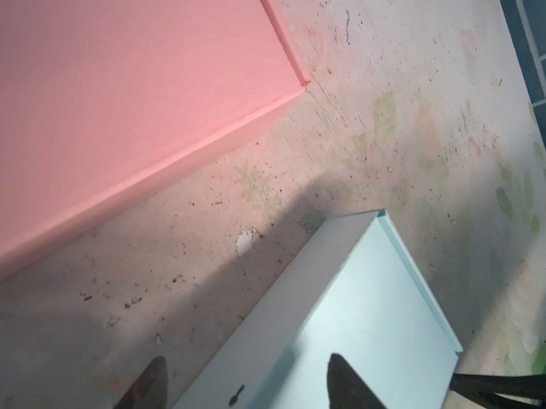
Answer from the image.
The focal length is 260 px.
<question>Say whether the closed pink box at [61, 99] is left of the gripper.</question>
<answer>yes</answer>
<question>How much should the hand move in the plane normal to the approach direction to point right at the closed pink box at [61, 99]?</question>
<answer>left by 5.3cm / up by 8.1cm</answer>
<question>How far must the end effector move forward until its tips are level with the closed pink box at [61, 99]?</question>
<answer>approximately 2.3cm</answer>
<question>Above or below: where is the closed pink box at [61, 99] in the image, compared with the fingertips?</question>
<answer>above</answer>
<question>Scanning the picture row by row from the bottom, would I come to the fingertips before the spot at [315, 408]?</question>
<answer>no</answer>
